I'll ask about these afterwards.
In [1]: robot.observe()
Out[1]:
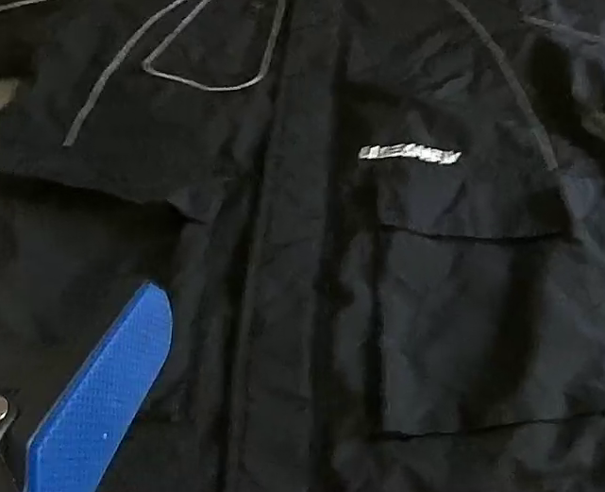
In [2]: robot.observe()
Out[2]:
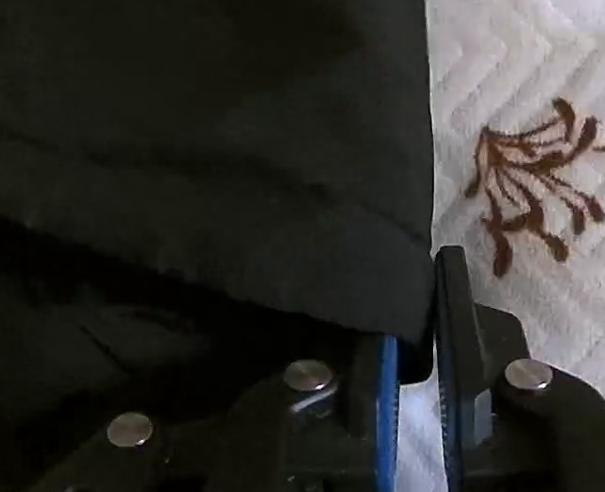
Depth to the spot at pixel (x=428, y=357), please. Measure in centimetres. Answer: About 11.2 cm.
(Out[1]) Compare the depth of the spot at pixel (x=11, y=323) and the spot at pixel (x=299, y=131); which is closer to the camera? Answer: The spot at pixel (x=11, y=323).
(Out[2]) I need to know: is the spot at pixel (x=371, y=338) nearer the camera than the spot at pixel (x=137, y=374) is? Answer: Yes.
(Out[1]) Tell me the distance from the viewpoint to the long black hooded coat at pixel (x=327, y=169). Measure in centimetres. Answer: About 42.7 cm.
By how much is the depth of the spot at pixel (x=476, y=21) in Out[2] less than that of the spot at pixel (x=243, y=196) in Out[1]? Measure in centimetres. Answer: 28.8 cm.
